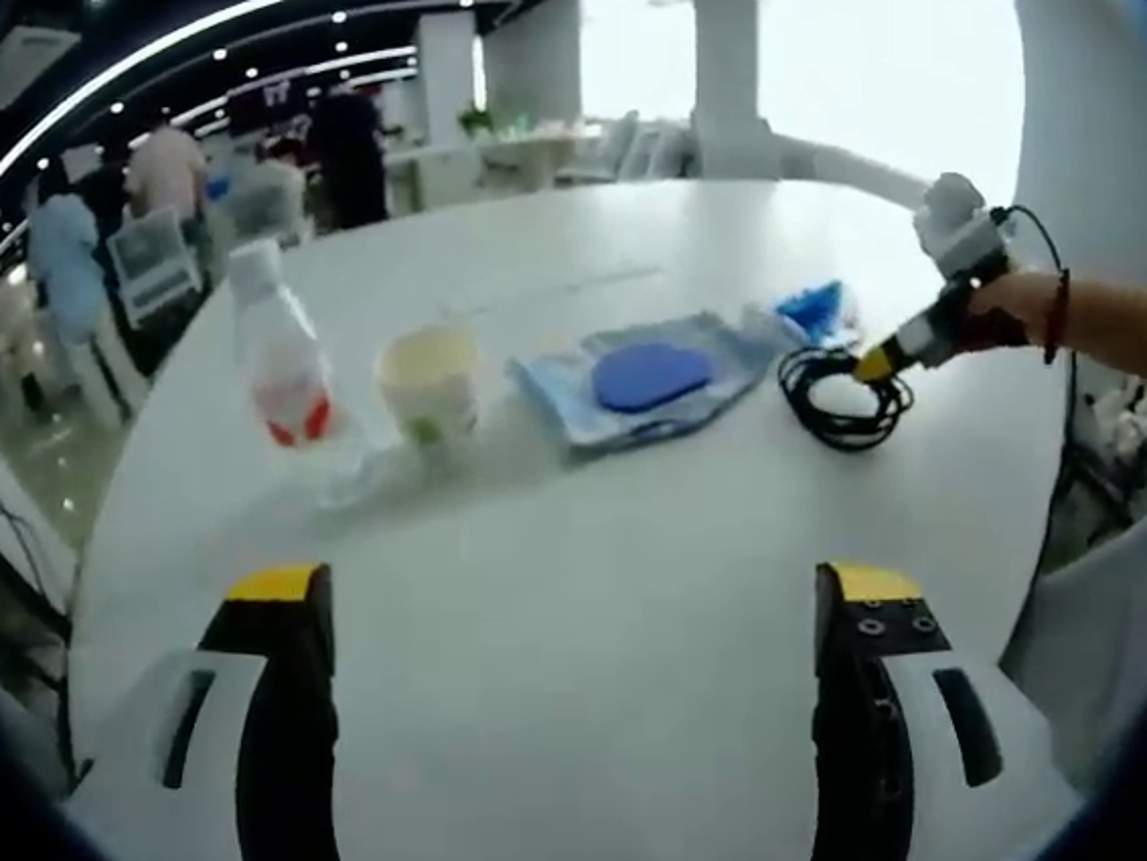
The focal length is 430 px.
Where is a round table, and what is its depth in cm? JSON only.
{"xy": [574, 562], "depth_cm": 22.3}
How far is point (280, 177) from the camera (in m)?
1.649
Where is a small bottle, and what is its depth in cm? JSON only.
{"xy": [284, 359], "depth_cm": 18.7}
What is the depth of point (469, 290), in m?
0.521
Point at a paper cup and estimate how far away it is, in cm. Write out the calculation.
Position in the image: (430, 387)
Endpoints: (379, 385), (473, 385)
Apparent size = 473 - 379 = 94 px
Actual size: about 5.4 cm
Depth = focal length * actual size / apparent size = 430 * 5.4 / 94 = 24.7 cm
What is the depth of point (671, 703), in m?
0.155
